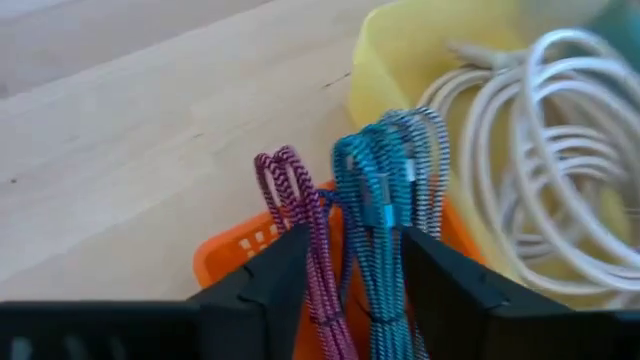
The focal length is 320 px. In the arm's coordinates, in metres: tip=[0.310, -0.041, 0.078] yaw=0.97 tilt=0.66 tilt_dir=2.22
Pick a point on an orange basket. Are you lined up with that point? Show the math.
Orange basket: at (240, 249)
Going straight down, the gripper lands at: (330, 246)
Offset right in the picture: about -0.037 m
Offset up in the picture: about -0.001 m
Picture right, in the arm's axes = (cos(yaw), sin(yaw)) = (cos(0.97), sin(0.97)) = (0.565, 0.825)
Picture up, in the arm's axes = (-sin(yaw), cos(yaw)) = (-0.825, 0.565)
Move = offset right * picture right + offset up * picture up = -0.037 * (0.565, 0.825) + (-0.001) * (-0.825, 0.565) = (-0.020, -0.031) m
Goal = tip + move = (0.310, -0.041) + (-0.020, -0.031) = (0.290, -0.072) m
Distance to move = sqrt((-0.020)^2 + (-0.031)^2) = 0.037 m
Lined up (within 0.02 m)? 0.037 >= 0.02, so no
